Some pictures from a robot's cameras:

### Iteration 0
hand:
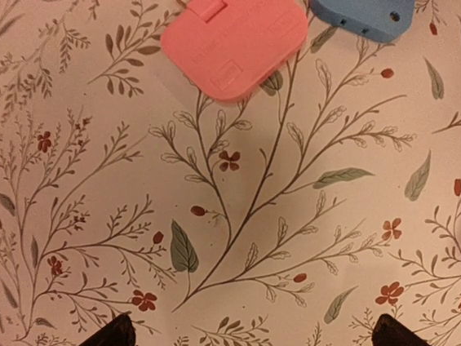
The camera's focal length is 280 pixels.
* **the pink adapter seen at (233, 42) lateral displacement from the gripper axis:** Left by 0.4 inches

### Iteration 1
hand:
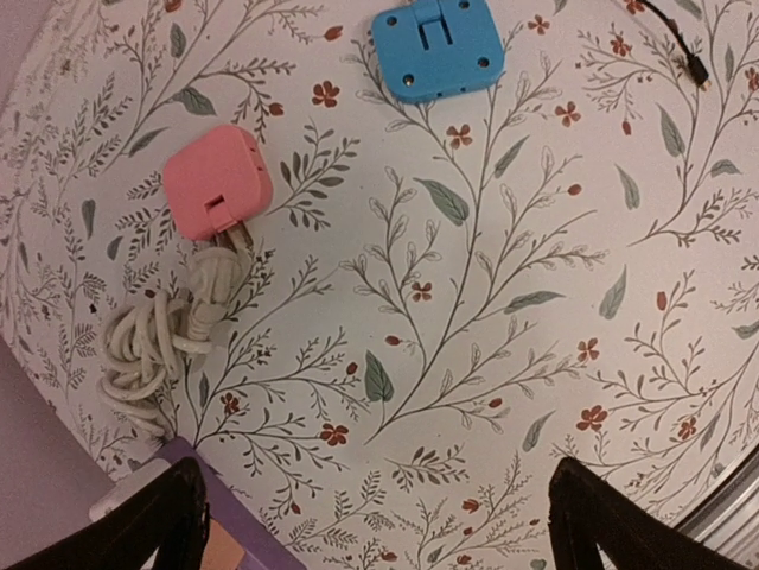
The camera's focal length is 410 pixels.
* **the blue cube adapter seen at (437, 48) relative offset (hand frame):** Right by 1.2 inches, up by 4.6 inches and forward by 6.1 inches
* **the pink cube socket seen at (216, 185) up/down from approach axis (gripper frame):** Up by 1.8 inches
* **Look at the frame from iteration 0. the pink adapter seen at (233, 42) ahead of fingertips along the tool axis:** 3.0 inches
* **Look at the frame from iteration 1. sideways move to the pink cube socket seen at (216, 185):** Left by 3.7 inches
